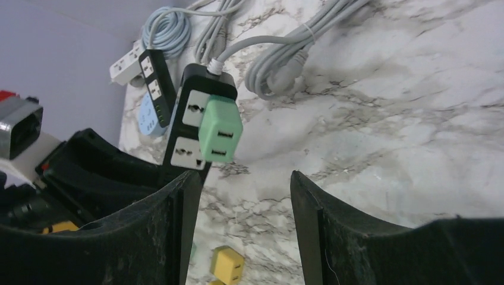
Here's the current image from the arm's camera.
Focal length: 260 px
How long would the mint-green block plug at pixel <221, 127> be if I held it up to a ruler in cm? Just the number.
5.5
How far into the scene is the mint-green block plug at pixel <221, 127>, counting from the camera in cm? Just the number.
19.2
